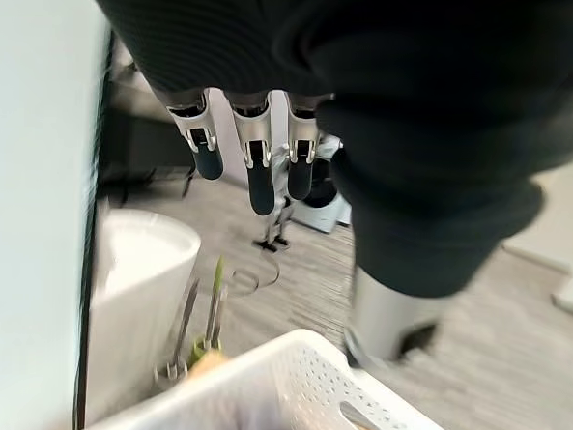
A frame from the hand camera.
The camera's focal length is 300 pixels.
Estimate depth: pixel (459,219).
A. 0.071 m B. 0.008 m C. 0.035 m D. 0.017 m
A
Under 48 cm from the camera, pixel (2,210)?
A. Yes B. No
A
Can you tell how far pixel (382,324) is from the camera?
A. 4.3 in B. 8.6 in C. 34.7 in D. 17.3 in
A
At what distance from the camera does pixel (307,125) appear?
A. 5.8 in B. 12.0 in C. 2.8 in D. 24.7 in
A
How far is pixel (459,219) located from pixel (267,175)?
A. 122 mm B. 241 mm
A
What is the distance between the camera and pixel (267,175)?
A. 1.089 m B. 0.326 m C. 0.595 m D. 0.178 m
D
